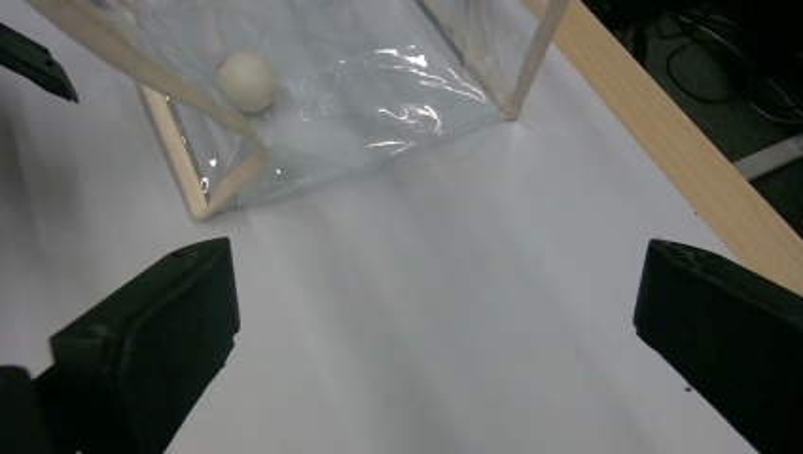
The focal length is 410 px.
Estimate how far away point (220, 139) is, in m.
0.283
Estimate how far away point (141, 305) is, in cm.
6.1
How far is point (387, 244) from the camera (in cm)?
26.7
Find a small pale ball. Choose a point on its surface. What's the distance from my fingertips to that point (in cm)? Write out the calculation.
Where the fingertips would meet: at (433, 250), depth ≈ 11.2 cm
Small pale ball: at (249, 82), depth ≈ 28.9 cm
Ahead = object depth − fingertip depth = 28.9 − 11.2 = 17.7 cm
Right of the fingertips ≈ -11.6 cm
Down from the fingertips ≈ -10.8 cm
Straight-line distance = √(ahead² + right² + down²) = √(17.7² + (-11.6)² + (-10.8)²) = 23.8 cm
